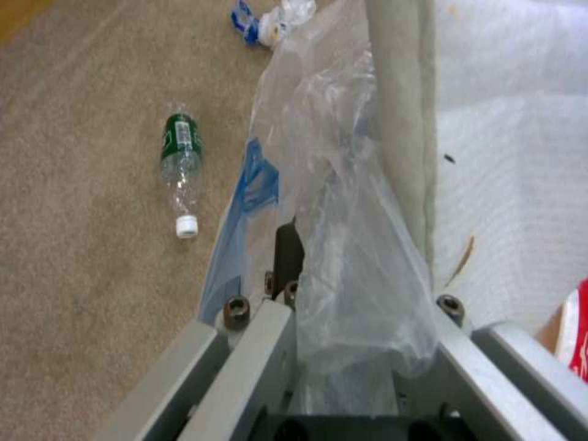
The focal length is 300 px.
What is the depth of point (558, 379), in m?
0.069
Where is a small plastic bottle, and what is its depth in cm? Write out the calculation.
Pixel: (181, 165)
Edge pixels: (162, 175), (199, 175)
Size in the image = 199 - 162 = 37 px
Actual size ≈ 5.2 cm
Distance = focal length * actual size / size in the image = 300 * 5.2 / 37 = 42.2 cm
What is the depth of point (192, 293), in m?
0.415
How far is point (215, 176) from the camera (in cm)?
48.7
